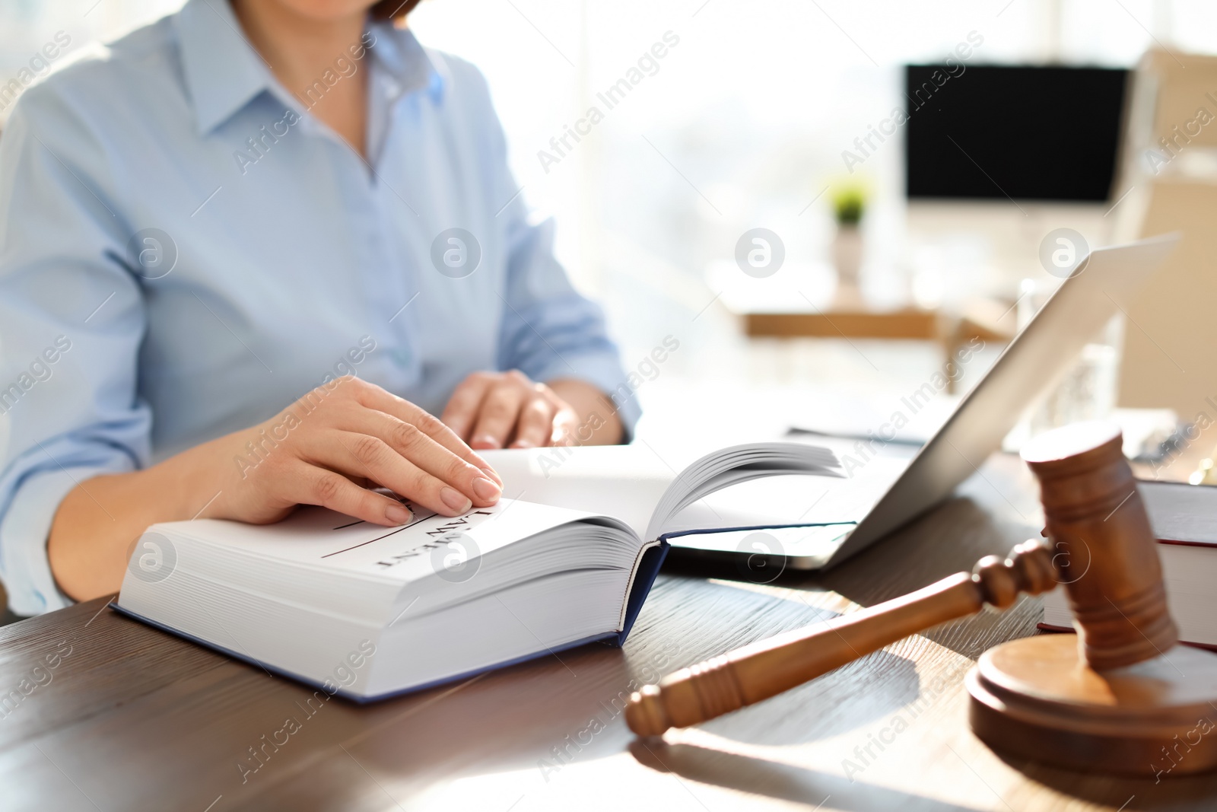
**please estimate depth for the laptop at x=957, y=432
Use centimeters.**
Maybe 71.6 centimeters.

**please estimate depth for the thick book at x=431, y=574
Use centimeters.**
Maybe 56.7 centimeters.

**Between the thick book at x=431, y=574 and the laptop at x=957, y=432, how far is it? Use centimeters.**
Roughly 30.6 centimeters in a straight line.

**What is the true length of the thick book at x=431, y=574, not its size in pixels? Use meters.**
About 0.329 meters, I think.

